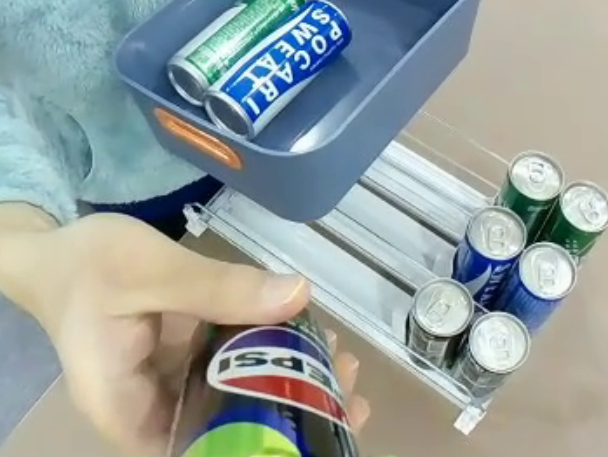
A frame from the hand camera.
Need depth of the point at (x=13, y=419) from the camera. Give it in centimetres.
The camera is 148.8 centimetres from the point at (x=13, y=419).
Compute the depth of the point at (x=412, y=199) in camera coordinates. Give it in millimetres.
Roughly 696 millimetres.
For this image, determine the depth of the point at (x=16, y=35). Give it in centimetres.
47.9 centimetres.
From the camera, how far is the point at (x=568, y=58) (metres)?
Close to 0.782 metres.
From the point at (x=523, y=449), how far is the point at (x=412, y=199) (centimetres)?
29.4 centimetres or so.
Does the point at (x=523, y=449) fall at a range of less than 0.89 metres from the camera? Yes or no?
yes
